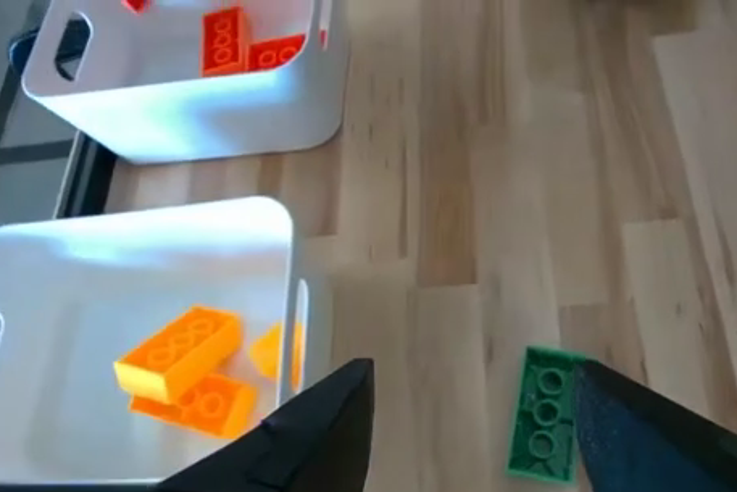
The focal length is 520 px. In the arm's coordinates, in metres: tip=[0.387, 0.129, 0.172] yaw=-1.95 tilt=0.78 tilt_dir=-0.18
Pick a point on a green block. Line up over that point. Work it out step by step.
Green block: pixel (544, 421)
Where the gripper would land: (521, 465)
Offset right in the picture ~ 0.013 m
Offset up in the picture ~ 0.021 m
Picture right, in the arm's axes = (cos(yaw), sin(yaw)) = (cos(-1.95), sin(-1.95)) = (-0.370, -0.929)
Picture up, in the arm's axes = (-sin(yaw), cos(yaw)) = (0.929, -0.370)
Move = offset right * picture right + offset up * picture up = 0.013 * (-0.370, -0.929) + 0.021 * (0.929, -0.370) = (0.015, -0.020) m
Goal = tip + move = (0.387, 0.129) + (0.015, -0.020) = (0.402, 0.109) m
Length of the move = sqrt(0.015**2 + (-0.020)**2) = 0.025 m
Lined up already (within 0.02 m)? 0.025 >= 0.02, so no
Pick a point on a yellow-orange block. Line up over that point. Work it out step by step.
Yellow-orange block: pixel (195, 344)
Where the gripper would land: (521, 465)
Offset right in the picture ~ -0.171 m
Offset up in the picture ~ 0.065 m
Picture right, in the arm's axes = (cos(yaw), sin(yaw)) = (cos(-1.95), sin(-1.95)) = (-0.370, -0.929)
Picture up, in the arm's axes = (-sin(yaw), cos(yaw)) = (0.929, -0.370)
Move = offset right * picture right + offset up * picture up = -0.171 * (-0.370, -0.929) + 0.065 * (0.929, -0.370) = (0.124, 0.135) m
Goal = tip + move = (0.387, 0.129) + (0.124, 0.135) = (0.511, 0.264) m
Length of the move = sqrt(0.124**2 + 0.135**2) = 0.183 m
Lined up already (within 0.02 m)? 0.183 >= 0.02, so no
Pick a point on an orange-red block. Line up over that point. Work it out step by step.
Orange-red block: pixel (224, 25)
Where the gripper would land: (521, 465)
Offset right in the picture ~ -0.203 m
Offset up in the picture ~ 0.328 m
Picture right, in the arm's axes = (cos(yaw), sin(yaw)) = (cos(-1.95), sin(-1.95)) = (-0.370, -0.929)
Picture up, in the arm's axes = (-sin(yaw), cos(yaw)) = (0.929, -0.370)
Move = offset right * picture right + offset up * picture up = -0.203 * (-0.370, -0.929) + 0.328 * (0.929, -0.370) = (0.380, 0.067) m
Goal = tip + move = (0.387, 0.129) + (0.380, 0.067) = (0.767, 0.196) m
Length of the move = sqrt(0.380**2 + 0.067**2) = 0.386 m
Lined up already (within 0.02 m)? 0.386 >= 0.02, so no
